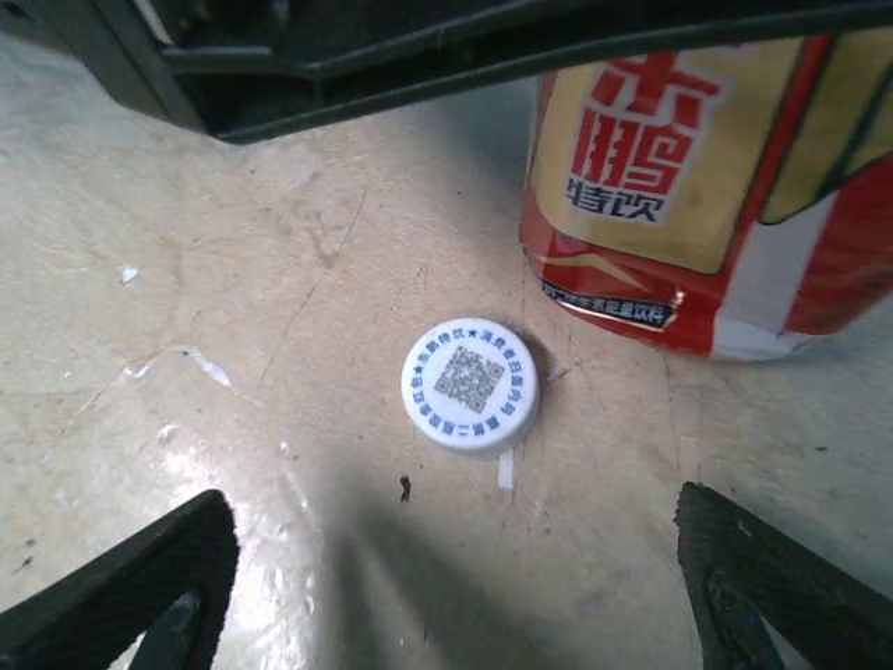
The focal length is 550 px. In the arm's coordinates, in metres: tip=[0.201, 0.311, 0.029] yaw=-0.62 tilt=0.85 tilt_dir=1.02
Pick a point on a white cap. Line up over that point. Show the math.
White cap: at (470, 384)
Going straight down, the gripper lands at: (465, 522)
Error right in the image: about 0.002 m
Error up in the image: about 0.028 m
Image right, in the arm's axes = (cos(yaw), sin(yaw)) = (cos(-0.62), sin(-0.62)) = (0.814, -0.581)
Image up, in the arm's axes = (-sin(yaw), cos(yaw)) = (0.581, 0.814)
Move = error right * image right + error up * image up = 0.002 * (0.814, -0.581) + 0.028 * (0.581, 0.814) = (0.018, 0.022) m
Goal = tip + move = (0.201, 0.311) + (0.018, 0.022) = (0.219, 0.333) m
Distance to move = sqrt(0.018^2 + 0.022^2) = 0.028 m
Lined up already (within 0.02 m)? 0.028 >= 0.02, so no
